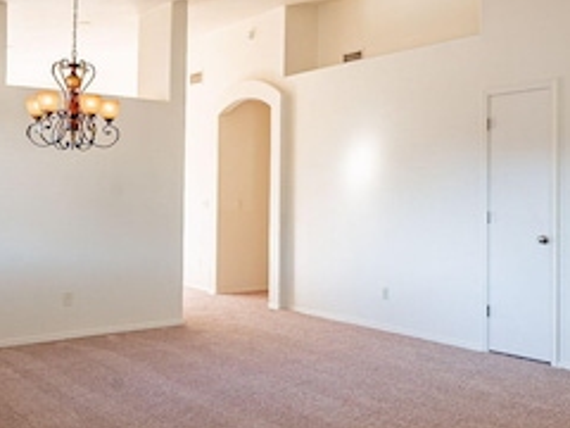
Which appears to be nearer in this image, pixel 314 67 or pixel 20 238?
pixel 20 238

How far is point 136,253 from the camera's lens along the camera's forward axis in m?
7.68

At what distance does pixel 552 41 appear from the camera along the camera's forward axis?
17.0ft

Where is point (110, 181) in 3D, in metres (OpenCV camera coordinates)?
(-1.62, -0.32, 7.55)

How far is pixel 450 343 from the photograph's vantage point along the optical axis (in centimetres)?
621

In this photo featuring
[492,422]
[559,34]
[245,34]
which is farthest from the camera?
[245,34]

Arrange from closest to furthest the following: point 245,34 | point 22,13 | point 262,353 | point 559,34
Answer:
point 559,34 → point 262,353 → point 22,13 → point 245,34

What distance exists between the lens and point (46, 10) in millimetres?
7712

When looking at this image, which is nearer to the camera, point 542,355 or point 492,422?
point 492,422

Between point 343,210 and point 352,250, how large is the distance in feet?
1.48

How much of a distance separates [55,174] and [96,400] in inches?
114

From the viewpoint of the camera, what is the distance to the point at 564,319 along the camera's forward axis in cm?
514

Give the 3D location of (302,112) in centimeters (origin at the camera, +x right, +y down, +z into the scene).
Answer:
(26, -115, 816)

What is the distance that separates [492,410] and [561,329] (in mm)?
1266

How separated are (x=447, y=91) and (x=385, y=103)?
2.84 ft

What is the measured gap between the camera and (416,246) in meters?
6.62

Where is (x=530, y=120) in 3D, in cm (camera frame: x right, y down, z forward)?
(198, -76, 536)

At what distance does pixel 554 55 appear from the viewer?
16.9 ft

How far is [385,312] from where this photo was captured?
703 centimetres

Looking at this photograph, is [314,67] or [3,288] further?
[314,67]

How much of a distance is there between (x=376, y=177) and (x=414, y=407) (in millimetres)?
3112

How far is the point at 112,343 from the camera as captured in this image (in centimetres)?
697

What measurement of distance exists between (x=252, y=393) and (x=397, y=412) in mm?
1095
